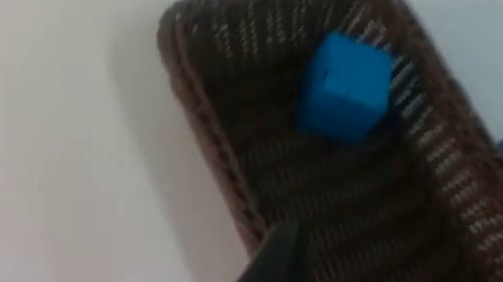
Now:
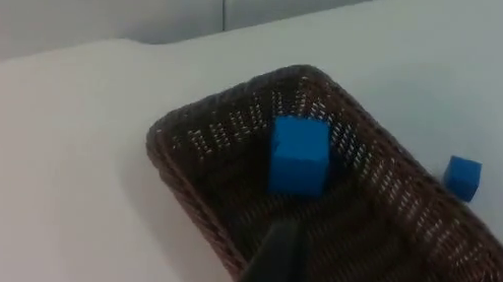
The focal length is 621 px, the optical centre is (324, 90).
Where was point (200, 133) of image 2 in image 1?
[227, 29]
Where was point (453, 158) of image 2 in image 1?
out of view
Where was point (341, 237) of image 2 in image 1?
[372, 202]
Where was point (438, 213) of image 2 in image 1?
[500, 206]
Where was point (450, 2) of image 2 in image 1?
out of view
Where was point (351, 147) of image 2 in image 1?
[405, 91]
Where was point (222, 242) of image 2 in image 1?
[240, 198]
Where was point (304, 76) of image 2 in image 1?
out of view
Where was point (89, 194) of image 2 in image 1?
[66, 70]
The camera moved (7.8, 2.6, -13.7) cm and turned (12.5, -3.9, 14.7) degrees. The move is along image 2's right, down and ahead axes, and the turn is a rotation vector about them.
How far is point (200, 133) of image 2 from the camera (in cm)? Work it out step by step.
In image 1: (227, 29)
Lens distortion: small
Without the rotation = (227, 29) rotated by (-12.5, 3.9, -14.7) degrees = (274, 185)
Shift in x = 274 - 200 = 74 px
Pixels from centre = 274 - 324 = -50 px
Depth = (focal length · move right - pixels from centre · move ahead) / shift = (621 · 7.8 - (-50) · (-13.7)) / 74 = (4843.8 - 685) / 74 = 4158.8 / 74 = 56.2 cm
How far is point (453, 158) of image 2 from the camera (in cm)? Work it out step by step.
In image 1: out of view, so can't triangulate
Depth ≈ 60.7 cm
